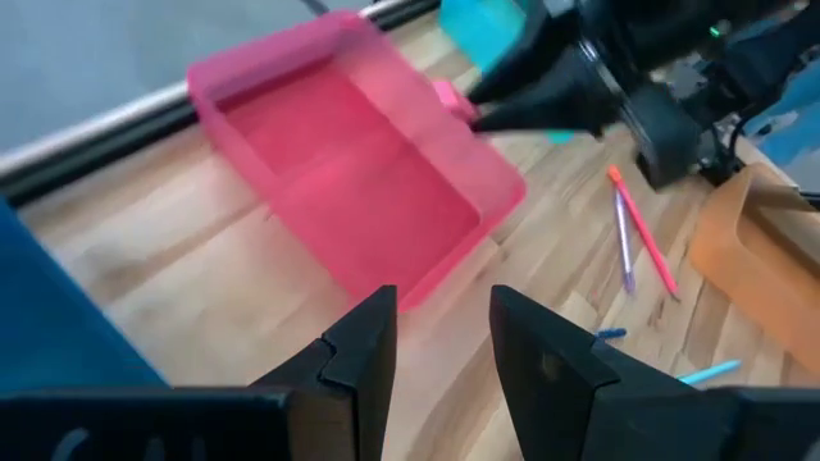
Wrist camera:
Measured only along the gripper's pointing direction, how far away from the fingertips is the pink bin near (377,177) (cm)? Round it. Answer in JSON. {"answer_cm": 31}
Compute the lateral displacement of the pink bin near (377,177) from the center of the fingertips. Measure in cm. Round it. Answer in JSON. Positive means right. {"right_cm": -5}
